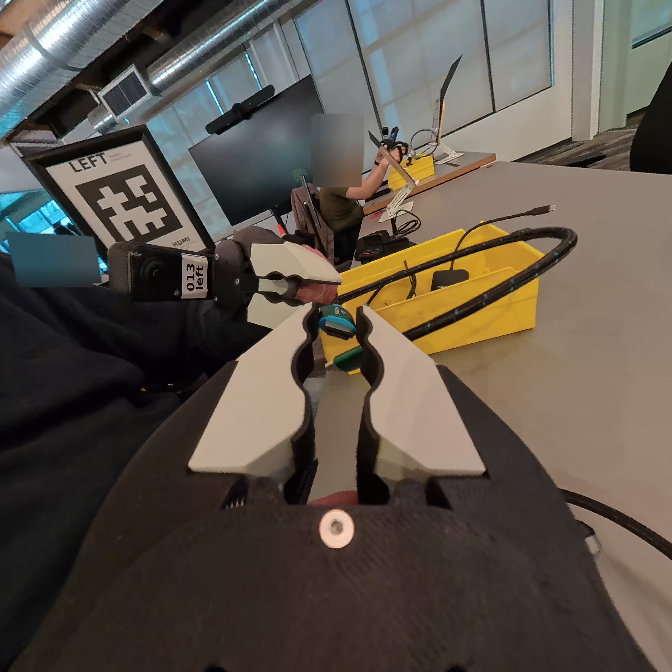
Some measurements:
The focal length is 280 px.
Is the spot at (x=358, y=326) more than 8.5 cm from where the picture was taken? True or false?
True.
